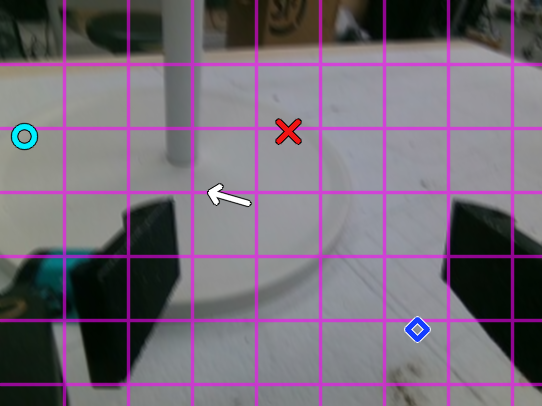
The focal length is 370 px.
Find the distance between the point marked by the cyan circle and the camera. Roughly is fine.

around 218 millimetres

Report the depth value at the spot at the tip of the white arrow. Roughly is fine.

around 204 millimetres

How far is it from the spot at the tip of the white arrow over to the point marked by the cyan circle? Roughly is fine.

around 119 millimetres

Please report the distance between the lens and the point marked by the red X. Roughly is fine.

around 270 millimetres

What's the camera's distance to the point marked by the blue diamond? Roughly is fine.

around 167 millimetres

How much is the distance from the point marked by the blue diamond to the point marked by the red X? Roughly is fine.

around 161 millimetres

